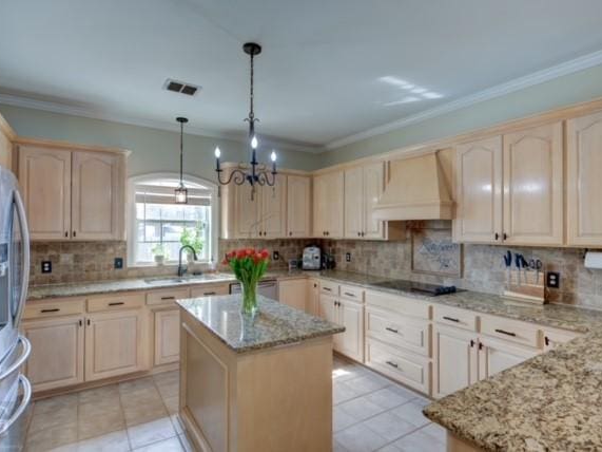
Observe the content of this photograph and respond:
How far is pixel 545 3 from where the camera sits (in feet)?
6.46

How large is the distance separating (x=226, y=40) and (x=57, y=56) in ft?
4.34

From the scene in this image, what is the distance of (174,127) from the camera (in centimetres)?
422

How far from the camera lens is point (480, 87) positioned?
3.08 metres

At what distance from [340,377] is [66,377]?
2.57 meters

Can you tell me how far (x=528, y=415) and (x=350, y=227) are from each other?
329cm

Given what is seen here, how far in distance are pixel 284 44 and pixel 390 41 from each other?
2.45 feet

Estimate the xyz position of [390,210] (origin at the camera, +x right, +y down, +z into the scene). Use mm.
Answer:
(945, -161, 3587)

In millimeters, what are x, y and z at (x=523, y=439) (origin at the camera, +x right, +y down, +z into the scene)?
(591, 567, 900)

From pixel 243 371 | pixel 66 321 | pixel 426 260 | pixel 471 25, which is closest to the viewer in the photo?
pixel 243 371

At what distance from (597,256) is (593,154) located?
693mm

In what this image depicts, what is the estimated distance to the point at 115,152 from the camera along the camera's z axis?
11.7 ft

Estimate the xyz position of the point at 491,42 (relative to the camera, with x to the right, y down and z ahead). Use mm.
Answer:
(1335, -1278, 2372)

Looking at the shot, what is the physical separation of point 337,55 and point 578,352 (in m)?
2.35

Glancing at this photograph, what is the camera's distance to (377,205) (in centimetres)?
374

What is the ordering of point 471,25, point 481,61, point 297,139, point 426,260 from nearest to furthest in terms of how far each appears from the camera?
point 471,25 → point 481,61 → point 426,260 → point 297,139

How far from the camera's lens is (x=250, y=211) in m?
4.50

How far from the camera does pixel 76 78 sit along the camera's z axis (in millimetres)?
2951

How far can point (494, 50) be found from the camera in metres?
2.47

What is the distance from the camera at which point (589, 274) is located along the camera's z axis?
2.53m

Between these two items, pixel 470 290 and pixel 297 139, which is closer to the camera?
pixel 470 290

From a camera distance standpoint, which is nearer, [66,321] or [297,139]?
[66,321]
